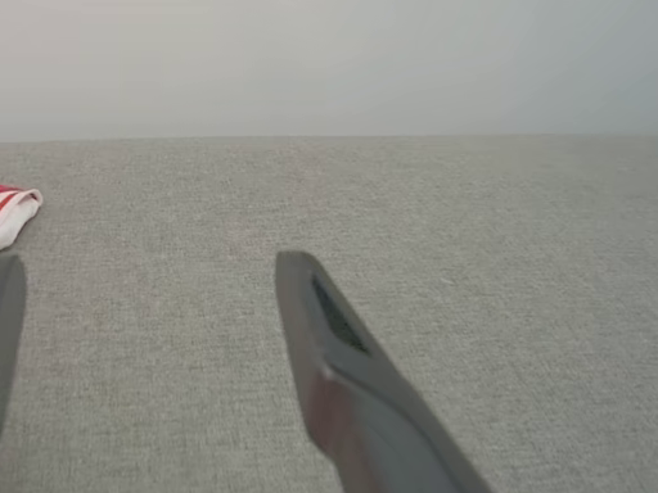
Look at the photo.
Prompt: In this image, is point (231, 233) over 18 inches away from the camera?
Response: Nope.

Prompt: For point (249, 378) and point (549, 57), which is farther from the camera?
Response: Probably point (549, 57).

Prompt: Along the viewing direction, how far away is point (568, 250)?
Response: 14.3 inches.

Prompt: depth from camera for point (89, 195)
Response: Estimated at 13.6 inches.

Prompt: Of point (338, 428) and point (288, 71), which sits deeper in the scene?
Response: Point (288, 71).

Prompt: Between point (568, 250) and point (549, 57), what's the distance?
Response: About 15.5 inches.

